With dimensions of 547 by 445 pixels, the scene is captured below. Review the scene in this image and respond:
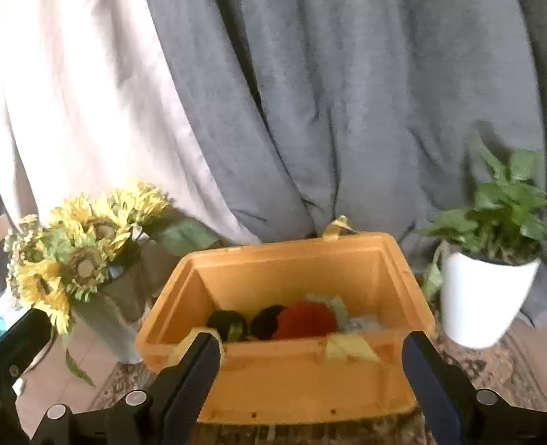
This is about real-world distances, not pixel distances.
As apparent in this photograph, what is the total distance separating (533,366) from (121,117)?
711 mm

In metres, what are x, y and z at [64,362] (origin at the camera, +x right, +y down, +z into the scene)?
(-0.425, 0.255, 0.449)

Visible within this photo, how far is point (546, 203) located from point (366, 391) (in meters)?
0.344

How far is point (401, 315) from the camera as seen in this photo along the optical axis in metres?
0.285

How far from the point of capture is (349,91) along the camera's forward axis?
345 millimetres

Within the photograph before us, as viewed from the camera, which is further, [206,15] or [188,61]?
[188,61]

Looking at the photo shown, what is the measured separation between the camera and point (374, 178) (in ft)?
1.296

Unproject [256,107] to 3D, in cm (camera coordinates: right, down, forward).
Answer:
(-2.6, -15.5, 39.2)

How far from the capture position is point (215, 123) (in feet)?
1.369

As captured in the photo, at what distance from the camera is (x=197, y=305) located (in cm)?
40.6

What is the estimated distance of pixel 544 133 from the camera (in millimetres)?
273

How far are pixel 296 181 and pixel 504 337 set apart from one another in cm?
40.5

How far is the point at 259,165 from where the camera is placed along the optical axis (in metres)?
0.432

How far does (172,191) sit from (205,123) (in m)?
0.120

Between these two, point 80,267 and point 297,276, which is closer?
point 80,267

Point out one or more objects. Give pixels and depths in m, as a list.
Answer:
- white pot (488, 299): 0.290 m
- orange plastic bin (306, 389): 0.281 m

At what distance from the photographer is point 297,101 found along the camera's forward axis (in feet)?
1.293

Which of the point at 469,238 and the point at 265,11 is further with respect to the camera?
the point at 265,11
